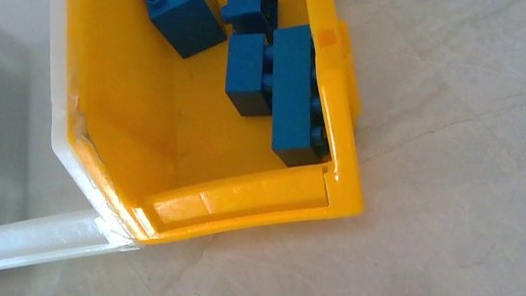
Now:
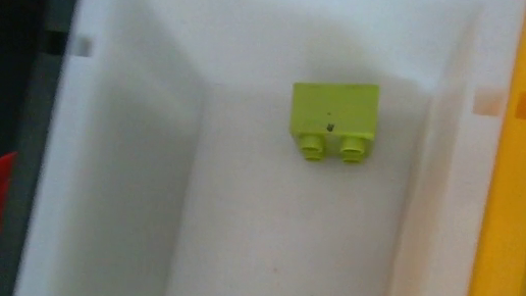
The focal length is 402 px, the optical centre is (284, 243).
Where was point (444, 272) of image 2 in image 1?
[54, 21]
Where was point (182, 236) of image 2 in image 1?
[31, 137]
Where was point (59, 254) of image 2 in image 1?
out of view
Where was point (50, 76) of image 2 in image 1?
out of view
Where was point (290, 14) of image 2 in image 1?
out of view
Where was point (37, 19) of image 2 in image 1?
out of view
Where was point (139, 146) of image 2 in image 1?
out of view
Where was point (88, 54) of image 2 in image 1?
out of view
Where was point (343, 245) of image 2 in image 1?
hidden
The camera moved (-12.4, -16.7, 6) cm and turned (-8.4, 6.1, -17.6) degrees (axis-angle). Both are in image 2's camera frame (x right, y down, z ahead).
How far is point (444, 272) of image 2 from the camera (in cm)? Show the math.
In image 1: (54, 21)
Lens distortion: small
Without the rotation = (54, 21) rotated by (8.4, -6.1, 17.6) degrees = (67, -162)
Shift in y = -162 - 272 = -434 px
Pixels from centre = -162 - 243 = -405 px
Depth = (focal length * move down - pixels from centre * move ahead) / shift = (402 * (-16.7) - (-405) * 6) / (-434) = (-6713.4 - (-2430)) / (-434) = -4283.4 / (-434) = 9.9 cm
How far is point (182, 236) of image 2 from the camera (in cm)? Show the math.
In image 1: (31, 137)
Lens distortion: small
Without the rotation = (31, 137) rotated by (8.4, -6.1, 17.6) degrees = (8, -31)
Shift in y = -31 - 236 = -267 px
Pixels from centre = -31 - 243 = -274 px
Depth = (focal length * move down - pixels from centre * move ahead) / shift = (402 * (-16.7) - (-274) * 6) / (-267) = (-6713.4 - (-1644)) / (-267) = -5069.4 / (-267) = 19.0 cm
